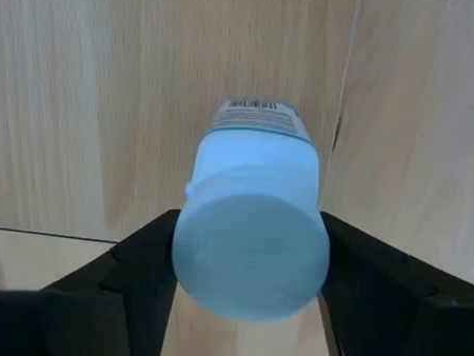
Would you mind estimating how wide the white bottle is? 34 mm.
